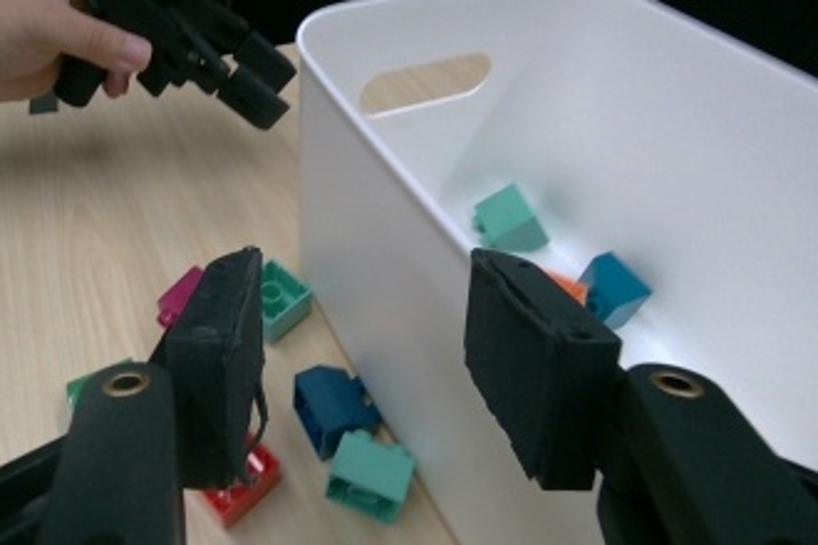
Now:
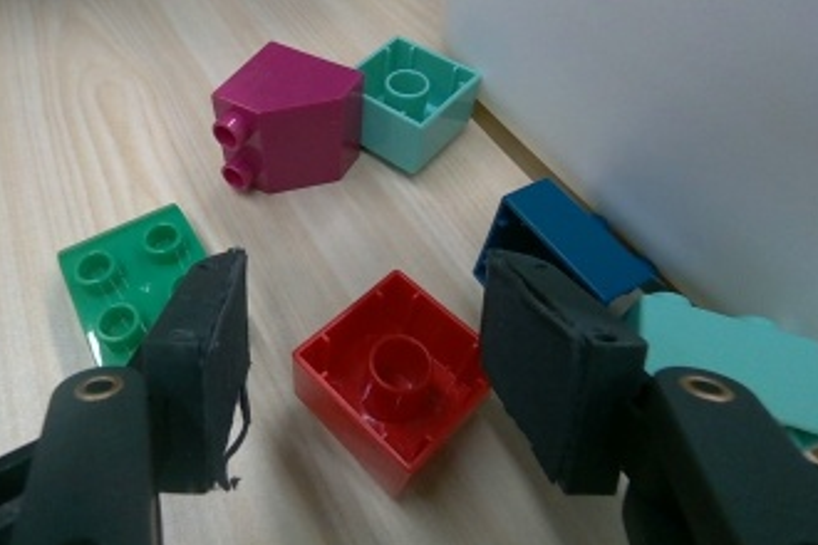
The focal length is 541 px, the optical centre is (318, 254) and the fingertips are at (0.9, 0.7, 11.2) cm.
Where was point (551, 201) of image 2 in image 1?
[321, 380]
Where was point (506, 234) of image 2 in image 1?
[297, 397]
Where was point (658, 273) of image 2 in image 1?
[378, 416]
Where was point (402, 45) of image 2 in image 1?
[272, 266]
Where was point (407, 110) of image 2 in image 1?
[266, 310]
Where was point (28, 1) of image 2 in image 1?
[53, 193]
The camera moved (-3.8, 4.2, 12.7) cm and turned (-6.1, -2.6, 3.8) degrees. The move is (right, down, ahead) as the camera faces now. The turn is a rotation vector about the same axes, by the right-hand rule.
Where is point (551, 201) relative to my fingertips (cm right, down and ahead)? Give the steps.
Same point in image 1: (321, 380)
Lens distortion: small
Corrected for the turn = (321, 380) rotated by (6.1, 2.6, -3.8) degrees = (352, 319)
Shift in x = 352 - 551 = -199 px
Pixels from centre = 352 - 318 = 34 px
Depth = (focal length × move right - pixels from centre × move ahead) / shift = (541 × (-3.8) - 34 × 12.7) / (-199) = (-2055.8 - 431.8) / (-199) = -2487.6 / (-199) = 12.5 cm
Right of the camera = (x - centre x) × depth / focal length = (551 - 318) × 12.5 / 541 = 5.4 cm
Down from the camera = (y - centre y) × depth / focal length = (201 - 254) × 12.5 / 541 = -1.2 cm
From the fingertips = (right, down, depth) - fingertips = (5.4, -1.2, 12.5) - (0.9, 0.7, 11.2) = (4.5, -1.9, 1.3) cm
Between the fingers? no
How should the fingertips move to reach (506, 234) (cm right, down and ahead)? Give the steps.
Same point in image 1: (297, 397)
Lens distortion: small
Corrected for the turn = (297, 397) rotated by (6.1, 2.6, -3.8) degrees = (329, 337)
Shift in x = 329 - 506 = -177 px
Pixels from centre = 329 - 318 = 11 px
Depth = (focal length × move right - pixels from centre × move ahead) / shift = (541 × (-3.8) - 11 × 12.7) / (-177) = (-2055.8 - 139.7) / (-177) = -2195.5 / (-177) = 12.4 cm
Right of the camera = (x - centre x) × depth / focal length = (506 - 318) × 12.4 / 541 = 4.3 cm
Down from the camera = (y - centre y) × depth / focal length = (234 - 254) × 12.4 / 541 = -0.5 cm
From the fingertips = (right, down, depth) - fingertips = (4.3, -0.5, 12.4) - (0.9, 0.7, 11.2) = (3.4, -1.2, 1.2) cm
Between the fingers? maybe
